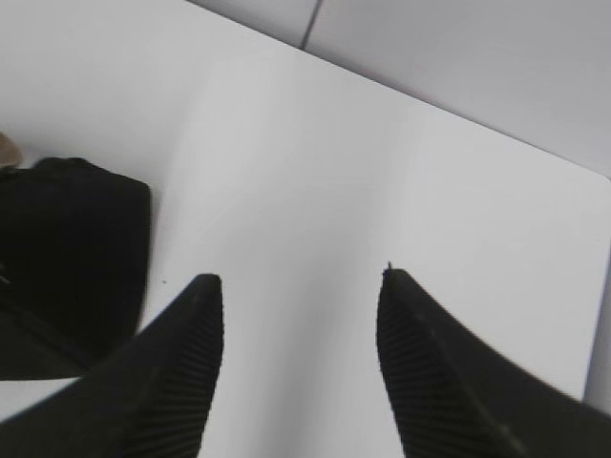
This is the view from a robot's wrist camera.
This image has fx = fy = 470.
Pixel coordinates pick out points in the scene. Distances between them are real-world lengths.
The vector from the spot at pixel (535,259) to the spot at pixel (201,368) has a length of 0.454 m.
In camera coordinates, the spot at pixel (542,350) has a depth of 0.463 m.
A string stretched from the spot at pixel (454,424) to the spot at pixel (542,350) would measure 0.457 m.
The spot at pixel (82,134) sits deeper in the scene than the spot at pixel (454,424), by 0.353 m.
